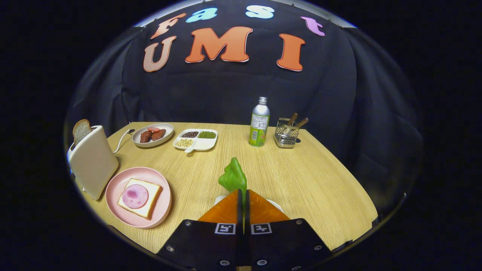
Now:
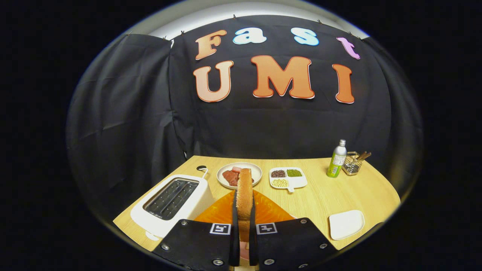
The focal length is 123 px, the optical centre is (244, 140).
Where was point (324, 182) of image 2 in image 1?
[239, 149]
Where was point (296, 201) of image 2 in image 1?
[190, 165]
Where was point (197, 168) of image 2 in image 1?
[128, 132]
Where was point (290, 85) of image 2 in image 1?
[222, 50]
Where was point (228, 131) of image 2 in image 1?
[162, 98]
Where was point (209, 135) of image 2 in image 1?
[148, 104]
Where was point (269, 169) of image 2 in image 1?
[183, 129]
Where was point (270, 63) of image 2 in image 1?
[208, 33]
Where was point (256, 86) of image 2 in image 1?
[189, 53]
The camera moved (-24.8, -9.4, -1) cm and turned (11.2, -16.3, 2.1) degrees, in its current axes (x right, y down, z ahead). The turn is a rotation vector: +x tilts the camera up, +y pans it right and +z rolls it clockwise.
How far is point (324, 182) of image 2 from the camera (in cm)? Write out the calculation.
Same point in image 1: (239, 149)
Lens distortion: too large to triangulate
Estimated depth ≈ 44.2 cm
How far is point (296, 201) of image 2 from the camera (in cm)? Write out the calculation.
Same point in image 1: (190, 165)
Lens distortion: too large to triangulate
Estimated depth ≈ 36.8 cm
